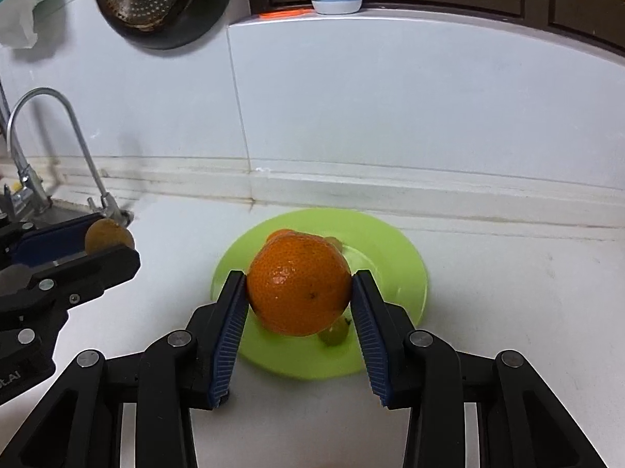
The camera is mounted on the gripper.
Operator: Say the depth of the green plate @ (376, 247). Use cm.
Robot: The camera is 34.6 cm from the green plate @ (376, 247).
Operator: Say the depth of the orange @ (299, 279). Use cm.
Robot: The camera is 10.6 cm from the orange @ (299, 279).
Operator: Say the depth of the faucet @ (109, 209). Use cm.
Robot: The camera is 43.4 cm from the faucet @ (109, 209).
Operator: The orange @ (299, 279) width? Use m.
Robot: It's about 0.038 m across.
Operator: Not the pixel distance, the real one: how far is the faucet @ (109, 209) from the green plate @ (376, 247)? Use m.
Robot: 0.393 m
